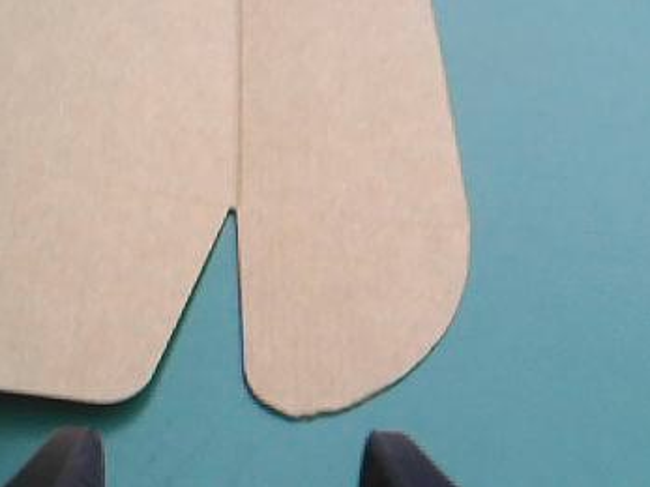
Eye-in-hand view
Give me the range from the camera to the spot at (111, 450).
30.5 cm
Give me the depth of the spot at (47, 334).
31.6 cm
Let me know the depth of the spot at (562, 21).
49.6 cm
The spot at (401, 186) and the spot at (486, 191): distance?
3.7 cm
If I'm looking through this camera, how far away is the spot at (401, 186)?
40.4 cm
Camera-to-spot at (379, 383) range?
34.0 cm
How far into the scene is the spot at (486, 191), counting from the camera?
41.1 cm
Tell me the distance between the camera and the spot at (6, 70).
39.2 cm
